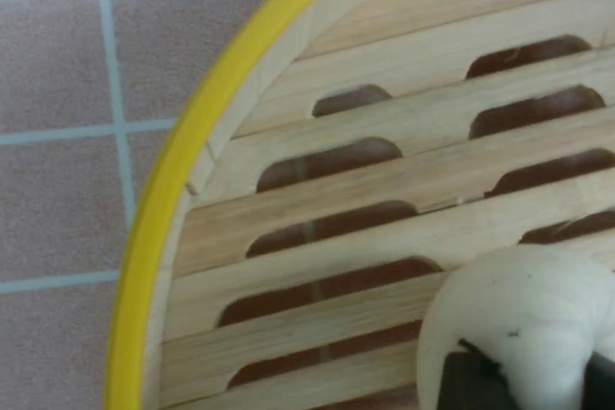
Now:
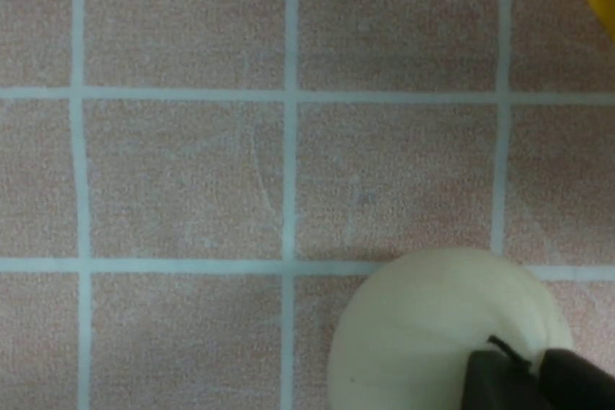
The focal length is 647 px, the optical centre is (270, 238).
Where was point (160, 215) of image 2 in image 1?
out of view
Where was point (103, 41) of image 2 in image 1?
out of view
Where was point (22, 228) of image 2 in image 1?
out of view
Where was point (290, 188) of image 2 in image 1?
out of view
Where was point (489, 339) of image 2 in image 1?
moved
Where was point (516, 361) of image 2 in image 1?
on the gripper
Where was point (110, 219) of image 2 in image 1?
out of view
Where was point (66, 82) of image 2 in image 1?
out of view
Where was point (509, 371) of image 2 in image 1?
on the gripper
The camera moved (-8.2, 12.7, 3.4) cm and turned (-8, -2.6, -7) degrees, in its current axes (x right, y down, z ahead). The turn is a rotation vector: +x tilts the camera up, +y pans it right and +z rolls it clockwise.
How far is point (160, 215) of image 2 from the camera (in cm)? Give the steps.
In image 1: out of view, so can't triangulate
Depth: about 14.7 cm
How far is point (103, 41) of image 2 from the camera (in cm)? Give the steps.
In image 1: out of view, so can't triangulate
Depth: about 14.5 cm
